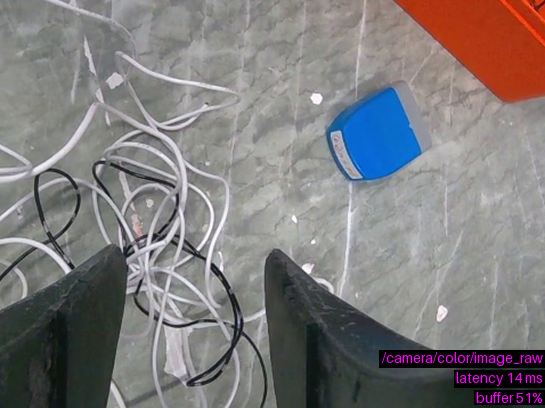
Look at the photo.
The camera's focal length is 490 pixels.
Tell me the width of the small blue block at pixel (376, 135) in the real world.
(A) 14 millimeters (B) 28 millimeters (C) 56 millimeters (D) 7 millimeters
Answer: (C)
